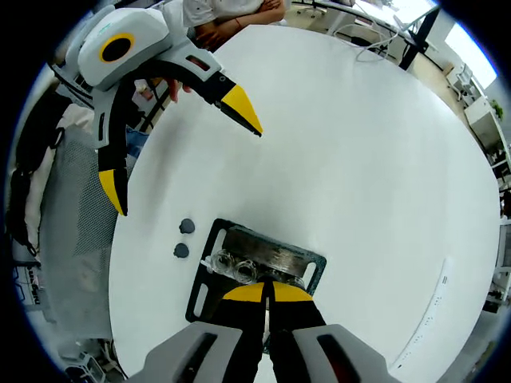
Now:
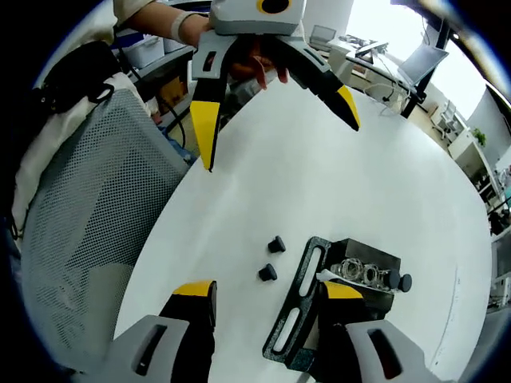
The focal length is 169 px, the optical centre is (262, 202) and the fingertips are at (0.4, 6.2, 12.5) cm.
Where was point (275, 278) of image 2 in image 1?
[185, 255]
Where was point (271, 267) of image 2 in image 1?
[182, 247]
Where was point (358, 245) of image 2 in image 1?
[240, 238]
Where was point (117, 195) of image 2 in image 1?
[92, 198]
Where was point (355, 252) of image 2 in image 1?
[233, 245]
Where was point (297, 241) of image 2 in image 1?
[205, 222]
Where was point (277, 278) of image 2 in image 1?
[188, 255]
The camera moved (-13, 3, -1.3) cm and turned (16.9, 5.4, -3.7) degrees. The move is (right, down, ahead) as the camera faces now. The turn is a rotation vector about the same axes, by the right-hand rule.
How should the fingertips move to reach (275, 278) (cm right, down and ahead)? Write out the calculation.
Match in image 1: (185, 255)
Lens distortion: too large to triangulate
Estimated depth ≈ 15.7 cm
Right of the camera ≈ 1.3 cm
Down from the camera ≈ 7.6 cm
From the fingertips = (right, down, depth) - fingertips = (1.3, 7.6, 15.7) - (0.4, 6.2, 12.5) = (0.9, 1.4, 3.2) cm
Would the fingertips close on that exact spot? no
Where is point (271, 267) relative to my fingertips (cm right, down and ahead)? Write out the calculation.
Match in image 1: (182, 247)
Lens distortion: too large to triangulate
Estimated depth ≈ 16.6 cm
Right of the camera ≈ 0.9 cm
Down from the camera ≈ 6.8 cm
From the fingertips = (right, down, depth) - fingertips = (0.9, 6.8, 16.6) - (0.4, 6.2, 12.5) = (0.5, 0.6, 4.1) cm
Would the fingertips close on that exact spot? no
